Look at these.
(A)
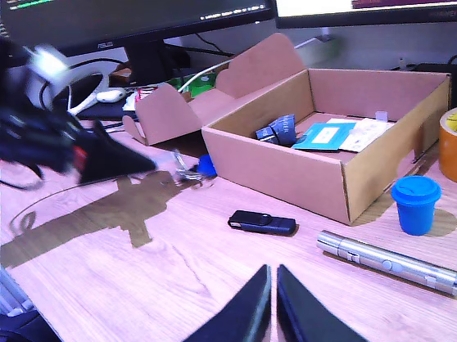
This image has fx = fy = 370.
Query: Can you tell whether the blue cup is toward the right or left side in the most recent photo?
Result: right
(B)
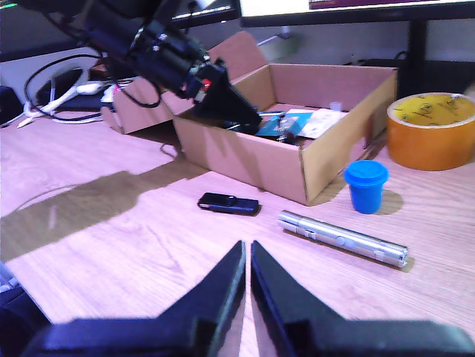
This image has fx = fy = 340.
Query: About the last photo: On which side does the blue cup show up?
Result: right
